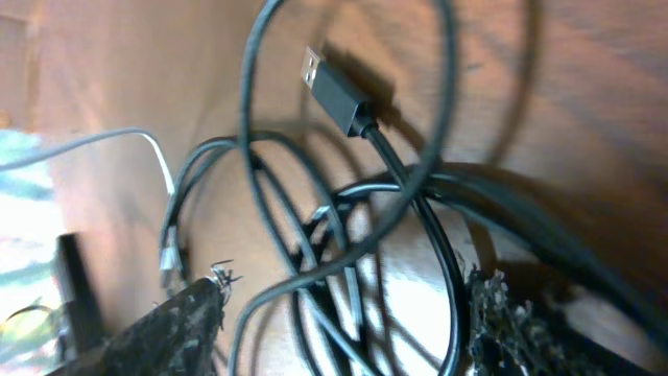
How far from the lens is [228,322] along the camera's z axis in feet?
0.63

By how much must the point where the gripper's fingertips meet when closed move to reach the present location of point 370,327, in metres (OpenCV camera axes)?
(0.014, 0.017, 0.029)

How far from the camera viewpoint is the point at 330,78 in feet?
0.39

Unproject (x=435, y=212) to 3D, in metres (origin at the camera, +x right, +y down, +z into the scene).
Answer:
(0.032, 0.008, 0.104)

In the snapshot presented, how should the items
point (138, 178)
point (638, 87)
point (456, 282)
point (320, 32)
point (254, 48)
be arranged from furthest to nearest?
point (138, 178) → point (254, 48) → point (320, 32) → point (456, 282) → point (638, 87)

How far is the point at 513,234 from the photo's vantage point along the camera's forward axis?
88 millimetres

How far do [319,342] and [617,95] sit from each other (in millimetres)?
128

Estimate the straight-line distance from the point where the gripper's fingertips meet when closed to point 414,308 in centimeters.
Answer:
3.2

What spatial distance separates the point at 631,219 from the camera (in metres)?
0.07

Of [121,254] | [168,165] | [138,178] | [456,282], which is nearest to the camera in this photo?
[456,282]

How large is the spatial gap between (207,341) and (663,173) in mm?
111

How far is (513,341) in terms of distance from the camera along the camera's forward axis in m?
0.07

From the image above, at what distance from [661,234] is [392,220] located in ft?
0.20

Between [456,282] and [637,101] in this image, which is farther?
[456,282]

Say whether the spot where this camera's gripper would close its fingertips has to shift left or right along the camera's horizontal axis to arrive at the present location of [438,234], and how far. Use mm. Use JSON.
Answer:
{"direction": "right", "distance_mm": 32}

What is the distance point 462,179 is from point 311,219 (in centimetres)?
6.3

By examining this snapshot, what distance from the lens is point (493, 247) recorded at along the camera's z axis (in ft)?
0.31

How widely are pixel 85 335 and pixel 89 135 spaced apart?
217mm

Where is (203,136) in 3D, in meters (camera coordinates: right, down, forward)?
(-0.075, -0.030, 0.199)

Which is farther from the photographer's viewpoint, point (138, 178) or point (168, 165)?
point (138, 178)

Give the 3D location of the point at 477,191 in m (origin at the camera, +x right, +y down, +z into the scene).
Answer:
(0.041, 0.001, 0.094)

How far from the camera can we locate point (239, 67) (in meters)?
0.17

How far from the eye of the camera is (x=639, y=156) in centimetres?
7.2

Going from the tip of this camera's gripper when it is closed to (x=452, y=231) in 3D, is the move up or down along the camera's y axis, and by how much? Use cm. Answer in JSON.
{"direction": "up", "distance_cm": 2.1}

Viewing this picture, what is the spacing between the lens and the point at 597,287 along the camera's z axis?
78 mm

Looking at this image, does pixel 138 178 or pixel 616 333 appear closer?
pixel 616 333

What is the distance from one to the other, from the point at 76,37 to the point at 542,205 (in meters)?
0.50
